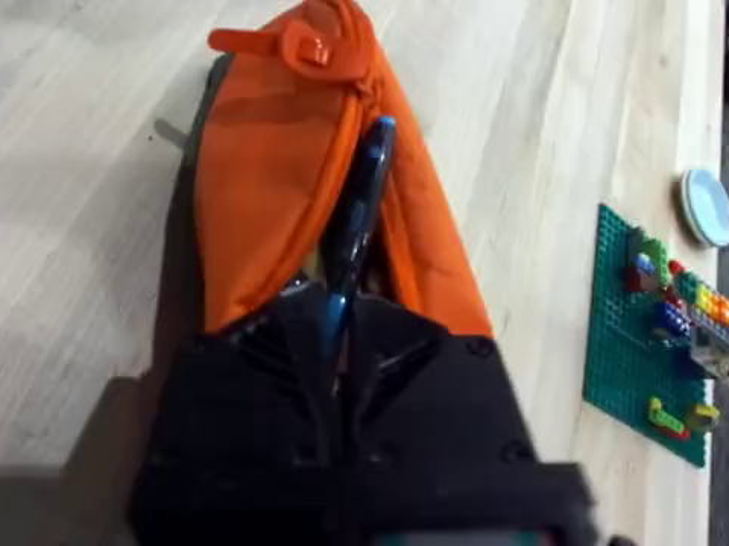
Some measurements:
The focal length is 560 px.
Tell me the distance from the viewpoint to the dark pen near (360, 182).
20.5 cm.
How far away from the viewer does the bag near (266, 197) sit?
20.4 cm.
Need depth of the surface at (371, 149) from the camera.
20.8 cm.
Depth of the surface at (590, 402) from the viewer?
38.9 cm.
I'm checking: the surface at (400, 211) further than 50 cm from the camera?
No.
